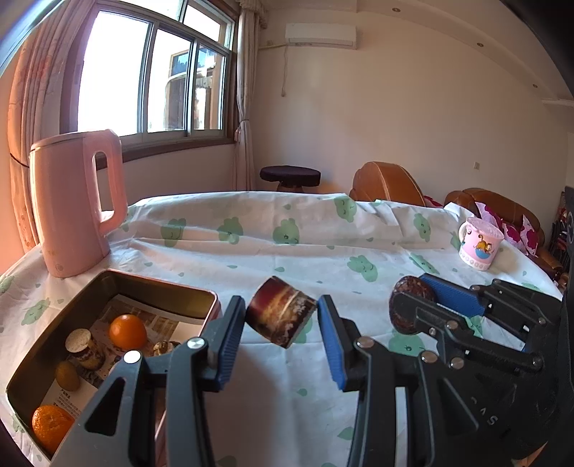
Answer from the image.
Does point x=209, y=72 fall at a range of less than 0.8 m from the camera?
No.
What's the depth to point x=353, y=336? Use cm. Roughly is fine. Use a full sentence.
Point x=353, y=336 appears at a camera distance of 8 cm.
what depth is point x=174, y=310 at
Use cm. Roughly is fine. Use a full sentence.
The z-distance from the camera to point x=174, y=310 is 20 cm.
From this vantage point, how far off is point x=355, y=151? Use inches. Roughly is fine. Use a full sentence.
In camera coordinates, point x=355, y=151 has a depth of 85 in.
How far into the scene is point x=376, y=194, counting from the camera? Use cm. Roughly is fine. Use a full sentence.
Point x=376, y=194 has a depth from the camera of 136 cm.
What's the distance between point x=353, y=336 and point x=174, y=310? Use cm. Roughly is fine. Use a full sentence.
Measured in 3D, the distance from point x=353, y=336 to point x=174, y=310 is 19 cm.
